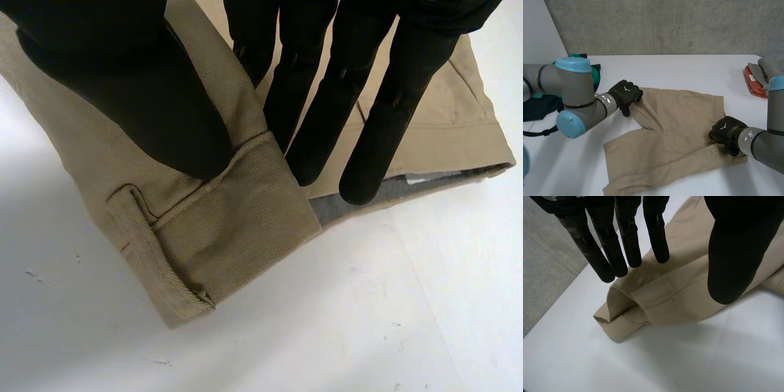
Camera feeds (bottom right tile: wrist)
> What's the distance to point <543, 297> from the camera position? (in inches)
It's 20.1 in away.
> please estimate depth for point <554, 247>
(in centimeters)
Somewhere near 52.1 cm.
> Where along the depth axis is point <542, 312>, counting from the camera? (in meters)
Its depth is about 0.514 m.
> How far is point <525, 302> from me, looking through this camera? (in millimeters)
480 mm, roughly.
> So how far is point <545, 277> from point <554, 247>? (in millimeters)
101 mm
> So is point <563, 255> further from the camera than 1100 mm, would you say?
no
